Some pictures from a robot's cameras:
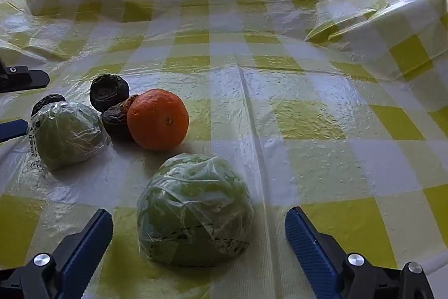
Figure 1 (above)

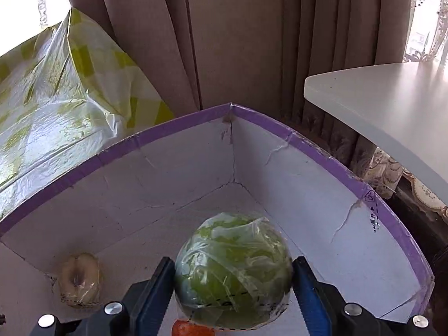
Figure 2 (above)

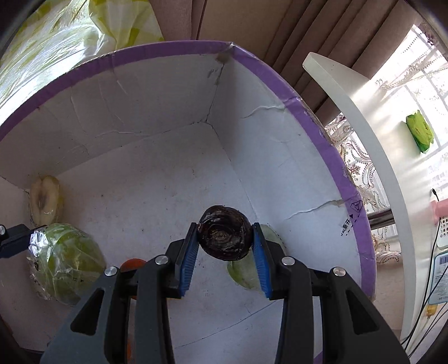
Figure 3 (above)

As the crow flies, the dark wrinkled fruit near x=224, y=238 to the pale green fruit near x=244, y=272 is 46 millimetres.
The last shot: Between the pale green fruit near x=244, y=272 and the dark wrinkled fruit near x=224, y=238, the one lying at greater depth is the pale green fruit.
